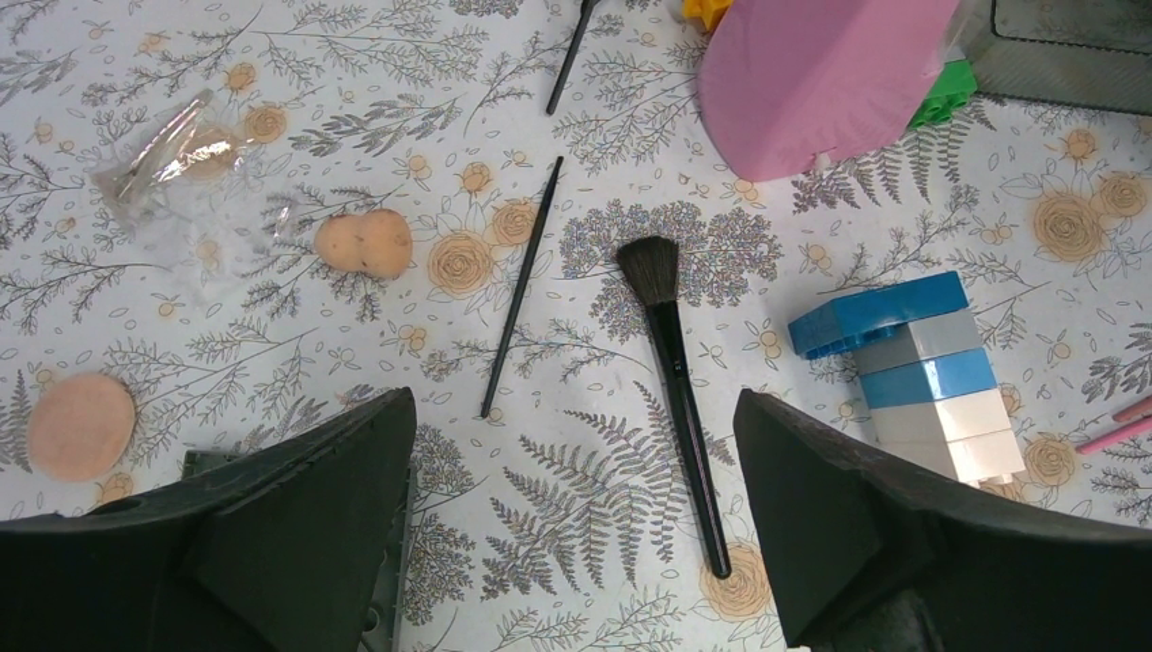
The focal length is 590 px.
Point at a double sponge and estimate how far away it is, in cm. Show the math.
Pixel: (366, 243)
Edges: (314, 244), (412, 244)
Size in the image = 412 − 314 = 98 px
True size ≈ 5.5 cm
Depth = focal length × true size / size in the image = 590 × 5.5 / 98 = 33.1 cm
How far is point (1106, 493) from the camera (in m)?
0.32
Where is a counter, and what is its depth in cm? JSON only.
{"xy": [271, 82], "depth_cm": 37.7}
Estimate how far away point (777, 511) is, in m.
0.12
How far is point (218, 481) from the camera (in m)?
0.09
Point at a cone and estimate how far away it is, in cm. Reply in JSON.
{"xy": [817, 75], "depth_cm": 26.9}
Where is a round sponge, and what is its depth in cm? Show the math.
Pixel: (80, 427)
Edges: (51, 476), (111, 377)
Size in the image = √((111 − 51)² + (476 − 377)²) = 116 px
True size ≈ 6.2 cm
Depth = focal length × true size / size in the image = 590 × 6.2 / 116 = 31.5 cm
